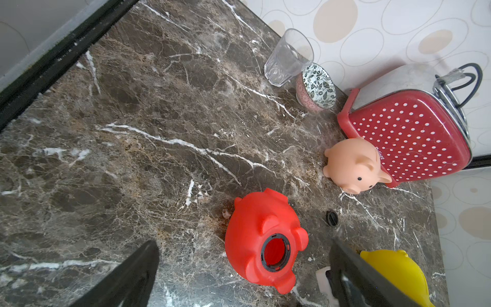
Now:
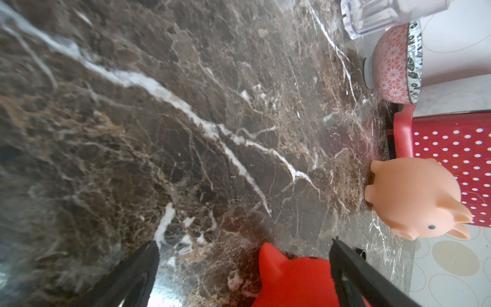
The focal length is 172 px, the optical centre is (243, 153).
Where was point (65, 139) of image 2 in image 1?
[160, 162]
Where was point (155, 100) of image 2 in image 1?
[182, 145]
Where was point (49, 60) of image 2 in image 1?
[155, 142]
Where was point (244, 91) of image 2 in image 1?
[215, 133]
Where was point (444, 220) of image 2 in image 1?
[364, 171]
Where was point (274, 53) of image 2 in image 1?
[227, 113]
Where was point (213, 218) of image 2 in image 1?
[210, 185]
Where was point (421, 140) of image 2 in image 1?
[360, 126]
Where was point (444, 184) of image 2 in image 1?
[359, 149]
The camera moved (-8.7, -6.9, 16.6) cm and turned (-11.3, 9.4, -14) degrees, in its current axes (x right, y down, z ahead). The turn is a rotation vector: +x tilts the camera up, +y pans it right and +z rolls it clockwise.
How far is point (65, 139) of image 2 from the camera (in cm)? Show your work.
Same point in image 1: (160, 162)
Lens distortion: small
With the camera's turn undone = (160, 162) rotated by (11.3, -9.4, 14) degrees = (124, 100)
Disparity in x = 124 - 65 = 59 px
Pixels from centre = 124 - 243 = -119 px
Depth = (focal length × move right - pixels from centre × move ahead) / disparity = (172 × (-8.7) - (-119) × 16.6) / 59 = (-1496.4 - (-1975.4)) / 59 = 479 / 59 = 8.1 cm
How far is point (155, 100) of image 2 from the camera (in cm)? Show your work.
Same point in image 1: (182, 145)
Lens distortion: small
With the camera's turn undone = (182, 145) rotated by (11.3, -9.4, 14) degrees = (154, 88)
Disparity in y = 88 - 100 = -12 px
Pixels from centre = 88 - 153 = -65 px
Depth = (focal length × move down - pixels from centre × move ahead) / disparity = (172 × (-6.9) - (-65) × 16.6) / (-12) = (-1186.8 - (-1079)) / (-12) = -107.8 / (-12) = 9.0 cm
